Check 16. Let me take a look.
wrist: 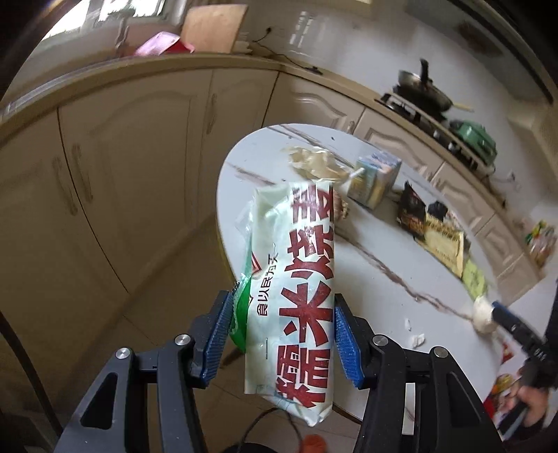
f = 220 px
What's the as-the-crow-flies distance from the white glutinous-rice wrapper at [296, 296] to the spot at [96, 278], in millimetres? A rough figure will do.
As the crow flies, the white glutinous-rice wrapper at [296, 296] to the spot at [96, 278] is 643 millimeters.
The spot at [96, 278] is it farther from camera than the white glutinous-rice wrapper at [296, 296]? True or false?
true
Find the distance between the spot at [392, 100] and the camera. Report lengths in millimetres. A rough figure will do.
Relative to the camera, the spot at [392, 100] sits at a depth of 826 millimeters.
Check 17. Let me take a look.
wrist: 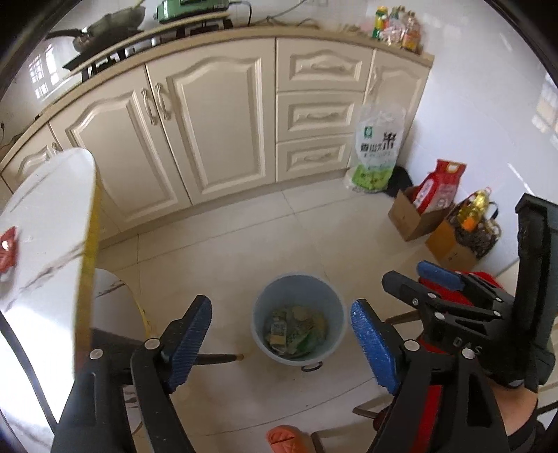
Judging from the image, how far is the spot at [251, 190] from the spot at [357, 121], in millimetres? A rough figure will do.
Measured point to point, the spot at [251, 190] and the spot at [357, 121] are 593 millimeters apart.
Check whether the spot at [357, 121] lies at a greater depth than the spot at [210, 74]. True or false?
true
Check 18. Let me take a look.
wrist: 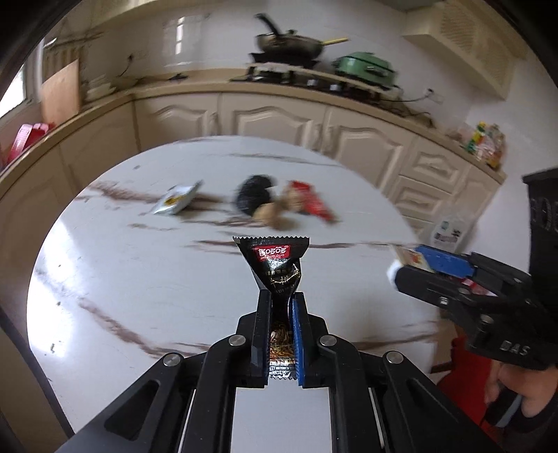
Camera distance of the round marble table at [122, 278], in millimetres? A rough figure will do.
The round marble table at [122, 278] sits 215 millimeters from the camera.
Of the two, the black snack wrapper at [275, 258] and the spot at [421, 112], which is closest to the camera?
Between the black snack wrapper at [275, 258] and the spot at [421, 112], the one more in the foreground is the black snack wrapper at [275, 258].
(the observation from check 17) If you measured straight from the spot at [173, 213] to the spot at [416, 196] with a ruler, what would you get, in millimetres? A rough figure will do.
The segment joining the spot at [173, 213] and the spot at [416, 196] has a length of 1172 millimeters.
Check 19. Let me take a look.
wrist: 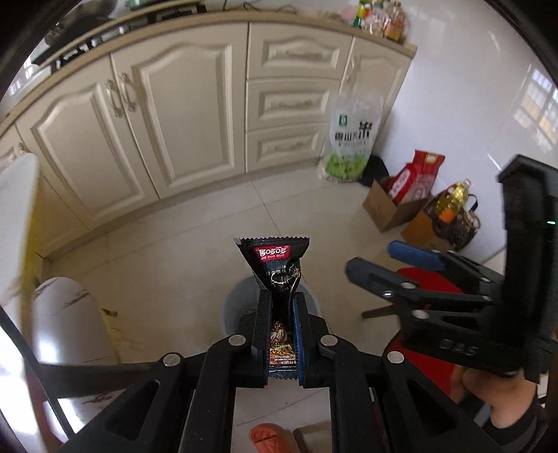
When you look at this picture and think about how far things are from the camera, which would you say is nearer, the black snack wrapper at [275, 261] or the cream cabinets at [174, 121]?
When the black snack wrapper at [275, 261] and the cream cabinets at [174, 121] are compared by distance to the camera, the closer is the black snack wrapper.
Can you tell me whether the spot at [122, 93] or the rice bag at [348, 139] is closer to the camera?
Between the rice bag at [348, 139] and the spot at [122, 93], the nearer to the camera turns out to be the spot at [122, 93].
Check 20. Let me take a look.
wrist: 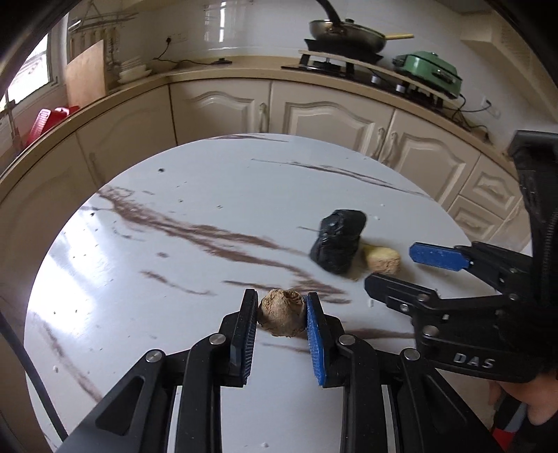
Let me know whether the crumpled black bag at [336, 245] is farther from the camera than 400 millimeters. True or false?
false
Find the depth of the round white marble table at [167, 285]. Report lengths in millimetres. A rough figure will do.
The round white marble table at [167, 285] is at a depth of 177 millimeters.
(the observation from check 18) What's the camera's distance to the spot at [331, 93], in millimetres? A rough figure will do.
Along the camera's viewing axis, the spot at [331, 93] is 737 millimeters out.
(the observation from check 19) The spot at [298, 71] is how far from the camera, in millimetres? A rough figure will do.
The camera sees the spot at [298, 71] at a depth of 604 millimeters.
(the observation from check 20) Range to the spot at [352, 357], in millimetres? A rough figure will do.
As far as I can tell, the spot at [352, 357] is 66 millimeters from the camera.
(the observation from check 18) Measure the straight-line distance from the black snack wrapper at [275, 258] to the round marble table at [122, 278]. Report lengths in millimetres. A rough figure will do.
The direct distance between the black snack wrapper at [275, 258] and the round marble table at [122, 278] works out to 218 millimeters.
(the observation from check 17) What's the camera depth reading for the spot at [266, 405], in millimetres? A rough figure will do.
The spot at [266, 405] appears at a camera distance of 620 millimeters.
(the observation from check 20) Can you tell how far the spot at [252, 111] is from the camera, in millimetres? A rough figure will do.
As far as I can tell, the spot at [252, 111] is 679 millimeters from the camera.
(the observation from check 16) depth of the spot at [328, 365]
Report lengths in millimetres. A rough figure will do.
The spot at [328, 365] has a depth from the camera of 92 millimeters.
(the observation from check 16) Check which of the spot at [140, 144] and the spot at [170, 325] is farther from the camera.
Looking at the spot at [140, 144] and the spot at [170, 325], the one further back is the spot at [170, 325].
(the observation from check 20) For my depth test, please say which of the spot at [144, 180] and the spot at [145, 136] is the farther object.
Of the spot at [144, 180] and the spot at [145, 136], the more distant from the viewpoint is the spot at [145, 136].
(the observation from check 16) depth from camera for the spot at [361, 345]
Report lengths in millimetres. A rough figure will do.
The range from the camera to the spot at [361, 345] is 76 millimeters.
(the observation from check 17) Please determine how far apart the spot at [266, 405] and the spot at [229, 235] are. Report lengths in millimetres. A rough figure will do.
Between the spot at [266, 405] and the spot at [229, 235], the distance is 737 millimeters.
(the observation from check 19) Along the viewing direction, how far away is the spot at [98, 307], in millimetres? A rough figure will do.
The spot at [98, 307] sits 693 millimeters from the camera.
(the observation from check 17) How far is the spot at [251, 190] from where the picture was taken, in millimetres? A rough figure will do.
The camera depth at the spot at [251, 190] is 1017 millimeters.
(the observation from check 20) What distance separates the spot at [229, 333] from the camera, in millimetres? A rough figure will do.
The distance between the lens and the spot at [229, 333] is 82 millimeters.
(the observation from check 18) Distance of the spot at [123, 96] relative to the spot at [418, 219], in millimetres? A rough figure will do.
Measured in 3D, the distance from the spot at [418, 219] to the spot at [123, 96] is 1696 millimeters.
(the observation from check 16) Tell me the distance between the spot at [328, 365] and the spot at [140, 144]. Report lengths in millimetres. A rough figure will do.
A string stretched from the spot at [328, 365] to the spot at [140, 144] would measure 554 millimeters.
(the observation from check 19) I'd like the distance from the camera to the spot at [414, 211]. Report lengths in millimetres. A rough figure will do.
The distance from the camera to the spot at [414, 211] comes out to 1013 millimeters.
